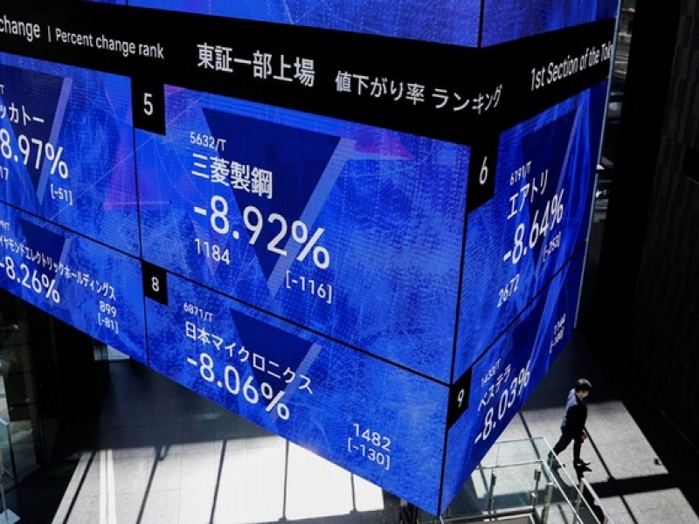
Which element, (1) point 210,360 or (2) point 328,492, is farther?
(2) point 328,492

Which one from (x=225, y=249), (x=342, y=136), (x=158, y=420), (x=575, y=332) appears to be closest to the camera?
(x=342, y=136)

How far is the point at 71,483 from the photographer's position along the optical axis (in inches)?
442

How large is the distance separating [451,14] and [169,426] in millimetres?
10664

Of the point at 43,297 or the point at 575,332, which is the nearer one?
the point at 43,297

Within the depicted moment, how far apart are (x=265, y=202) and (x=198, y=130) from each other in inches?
22.7

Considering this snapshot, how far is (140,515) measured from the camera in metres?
10.5

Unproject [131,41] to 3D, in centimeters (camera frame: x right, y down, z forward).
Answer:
(-123, -124, 443)

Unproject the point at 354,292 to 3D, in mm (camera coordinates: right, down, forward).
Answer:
(23, 144, 3778)

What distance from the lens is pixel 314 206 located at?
380 centimetres

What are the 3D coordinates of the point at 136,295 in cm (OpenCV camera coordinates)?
(-136, 21, 502)

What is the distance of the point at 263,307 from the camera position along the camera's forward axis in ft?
14.0

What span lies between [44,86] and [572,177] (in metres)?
3.38

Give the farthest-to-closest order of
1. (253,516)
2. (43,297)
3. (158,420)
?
1. (158,420)
2. (253,516)
3. (43,297)

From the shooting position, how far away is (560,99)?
4.16 m

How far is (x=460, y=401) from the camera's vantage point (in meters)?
3.77

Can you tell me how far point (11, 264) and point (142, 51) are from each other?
2425mm

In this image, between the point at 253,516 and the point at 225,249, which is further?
the point at 253,516

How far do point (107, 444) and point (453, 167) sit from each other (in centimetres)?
1027

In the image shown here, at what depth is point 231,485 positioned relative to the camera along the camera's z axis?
11208 mm

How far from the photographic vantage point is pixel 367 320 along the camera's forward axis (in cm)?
377

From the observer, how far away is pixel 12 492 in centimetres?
1123

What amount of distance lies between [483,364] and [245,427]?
9.24m
